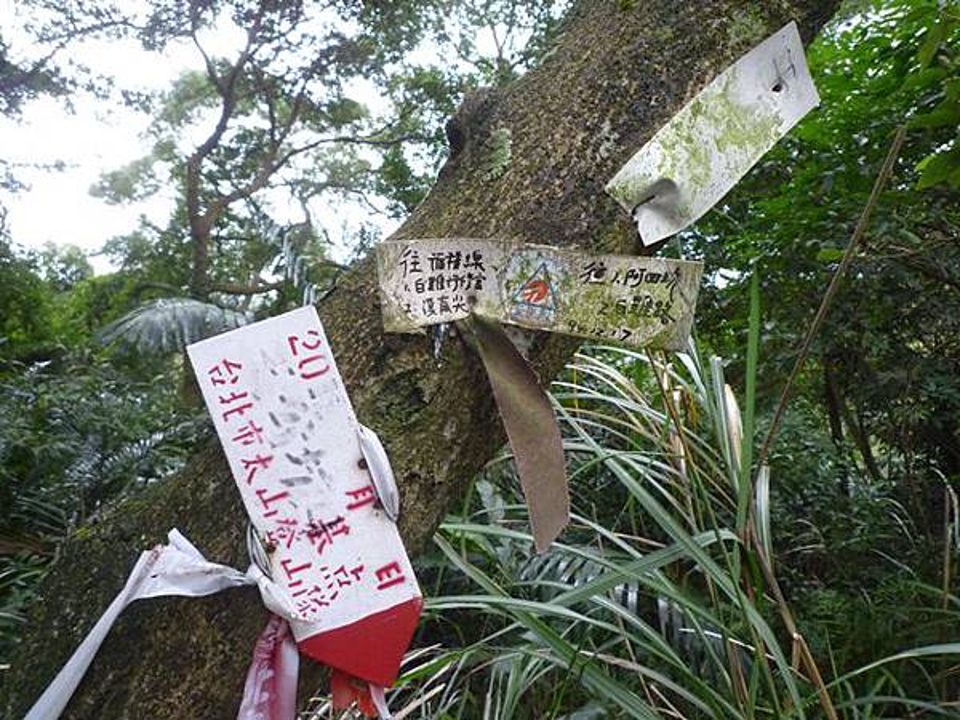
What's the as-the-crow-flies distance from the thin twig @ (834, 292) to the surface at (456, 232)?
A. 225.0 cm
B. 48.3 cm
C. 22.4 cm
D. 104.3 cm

B.

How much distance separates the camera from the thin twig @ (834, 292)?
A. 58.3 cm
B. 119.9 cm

B.

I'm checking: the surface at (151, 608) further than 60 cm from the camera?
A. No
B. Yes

B.

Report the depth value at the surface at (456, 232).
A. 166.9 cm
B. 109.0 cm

B.

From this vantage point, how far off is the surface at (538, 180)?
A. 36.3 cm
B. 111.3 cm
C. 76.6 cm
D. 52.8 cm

B.

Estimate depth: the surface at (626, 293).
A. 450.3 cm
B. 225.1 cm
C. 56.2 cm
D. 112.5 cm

D.

